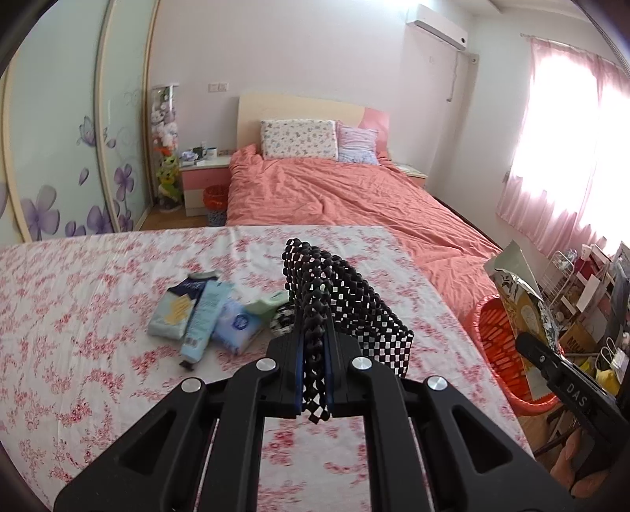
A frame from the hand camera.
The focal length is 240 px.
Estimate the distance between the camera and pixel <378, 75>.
1.920 m
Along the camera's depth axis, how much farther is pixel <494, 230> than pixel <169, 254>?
1.840 m
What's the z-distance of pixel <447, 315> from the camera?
0.340 m
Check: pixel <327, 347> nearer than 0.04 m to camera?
no
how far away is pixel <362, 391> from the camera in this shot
0.069 m
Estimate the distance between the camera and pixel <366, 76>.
1.914 m
